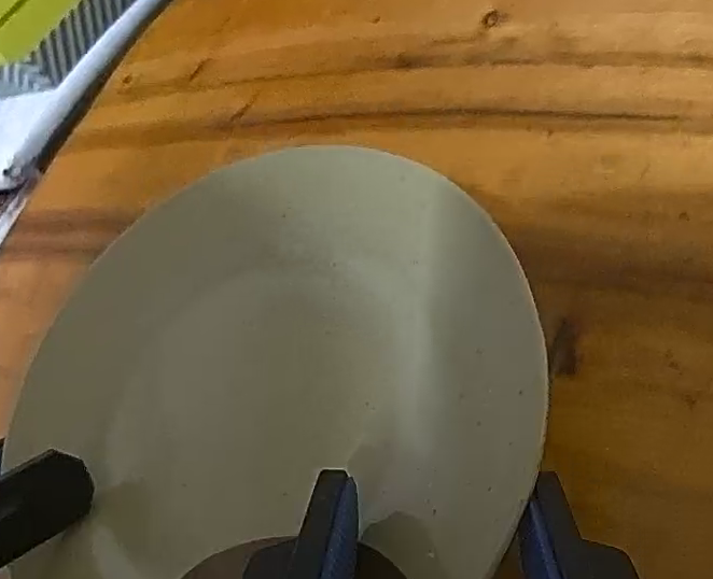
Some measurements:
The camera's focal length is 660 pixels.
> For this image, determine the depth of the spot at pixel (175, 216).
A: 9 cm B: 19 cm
B
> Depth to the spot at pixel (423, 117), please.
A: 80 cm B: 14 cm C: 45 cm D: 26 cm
D
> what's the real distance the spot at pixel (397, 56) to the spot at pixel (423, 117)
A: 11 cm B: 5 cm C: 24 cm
B
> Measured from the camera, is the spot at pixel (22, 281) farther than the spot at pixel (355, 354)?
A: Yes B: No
A
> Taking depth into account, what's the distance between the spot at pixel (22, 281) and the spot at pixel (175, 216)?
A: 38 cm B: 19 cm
B
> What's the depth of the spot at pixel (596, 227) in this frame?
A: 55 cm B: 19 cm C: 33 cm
B
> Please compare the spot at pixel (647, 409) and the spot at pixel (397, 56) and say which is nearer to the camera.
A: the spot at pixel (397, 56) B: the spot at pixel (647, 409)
B
